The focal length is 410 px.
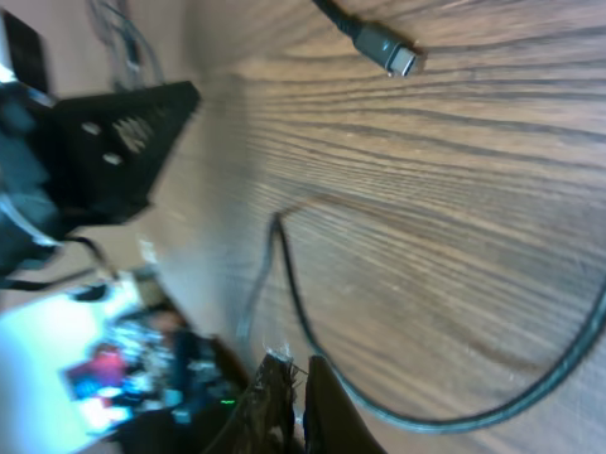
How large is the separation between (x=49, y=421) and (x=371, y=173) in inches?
136.68

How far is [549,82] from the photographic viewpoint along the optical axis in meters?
0.109

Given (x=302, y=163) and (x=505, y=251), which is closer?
(x=505, y=251)

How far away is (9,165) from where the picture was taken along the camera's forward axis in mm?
197

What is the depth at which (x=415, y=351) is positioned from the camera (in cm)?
19.7

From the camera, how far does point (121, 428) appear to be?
1.435 feet

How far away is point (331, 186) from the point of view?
214mm

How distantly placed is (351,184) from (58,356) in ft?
10.638

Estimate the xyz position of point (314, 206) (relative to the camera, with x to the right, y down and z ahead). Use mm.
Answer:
(7, -12, 234)

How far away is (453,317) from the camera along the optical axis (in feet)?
0.553

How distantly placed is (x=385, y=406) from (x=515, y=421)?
94mm

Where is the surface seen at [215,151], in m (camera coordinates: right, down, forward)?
(-0.073, -0.063, 0.344)

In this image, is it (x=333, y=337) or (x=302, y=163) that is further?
(x=333, y=337)

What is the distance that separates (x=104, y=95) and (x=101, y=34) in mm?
467

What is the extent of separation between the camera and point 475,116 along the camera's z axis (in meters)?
0.131

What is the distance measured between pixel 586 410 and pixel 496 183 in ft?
0.258

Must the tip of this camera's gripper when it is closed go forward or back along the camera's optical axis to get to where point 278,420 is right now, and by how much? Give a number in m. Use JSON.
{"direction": "back", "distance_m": 0.031}

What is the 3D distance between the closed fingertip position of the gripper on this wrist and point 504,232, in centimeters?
8.5

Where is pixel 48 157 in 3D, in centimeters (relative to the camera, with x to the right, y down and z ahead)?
(-13.2, -3.7, 21.2)

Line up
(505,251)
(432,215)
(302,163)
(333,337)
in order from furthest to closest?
(333,337) → (302,163) → (432,215) → (505,251)

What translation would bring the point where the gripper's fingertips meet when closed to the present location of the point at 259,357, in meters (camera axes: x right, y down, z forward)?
(-0.045, 0.103, 0.335)

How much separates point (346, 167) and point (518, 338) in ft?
0.338

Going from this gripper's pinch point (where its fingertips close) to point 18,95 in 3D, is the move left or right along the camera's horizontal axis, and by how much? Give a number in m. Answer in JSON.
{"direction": "left", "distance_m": 0.141}

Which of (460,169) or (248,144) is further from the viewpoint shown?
(248,144)

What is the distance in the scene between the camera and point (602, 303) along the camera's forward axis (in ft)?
0.379

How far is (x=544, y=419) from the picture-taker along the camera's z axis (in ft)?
0.478

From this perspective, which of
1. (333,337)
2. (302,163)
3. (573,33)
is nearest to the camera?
(573,33)
